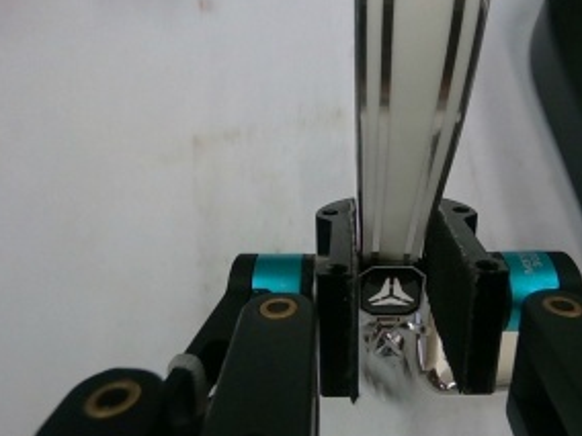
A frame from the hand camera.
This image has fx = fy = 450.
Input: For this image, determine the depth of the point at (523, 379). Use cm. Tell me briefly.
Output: The depth is 6.7 cm.
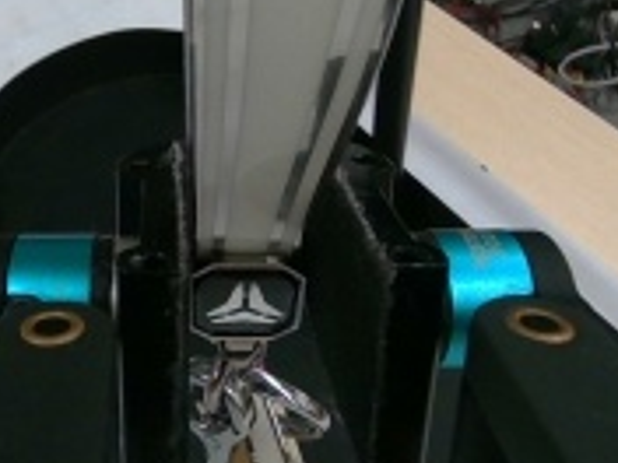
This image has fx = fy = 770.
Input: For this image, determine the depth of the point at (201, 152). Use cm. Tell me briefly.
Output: The depth is 8.0 cm.
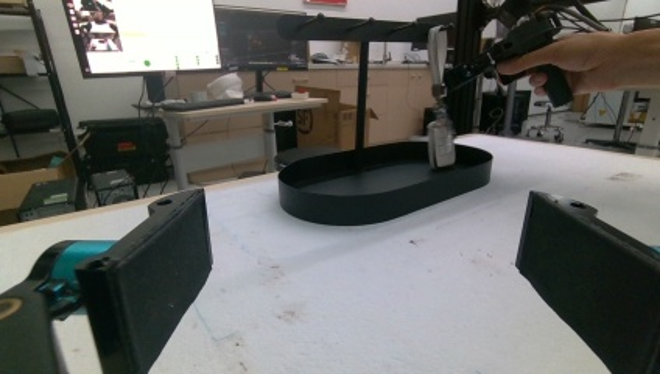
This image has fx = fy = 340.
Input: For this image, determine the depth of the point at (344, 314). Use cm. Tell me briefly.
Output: The depth is 20.1 cm.
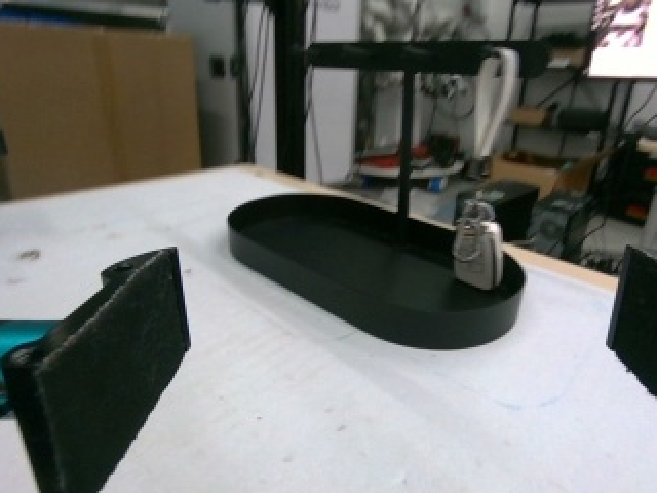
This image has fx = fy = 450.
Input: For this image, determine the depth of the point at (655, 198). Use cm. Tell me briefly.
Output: The depth is 145.8 cm.
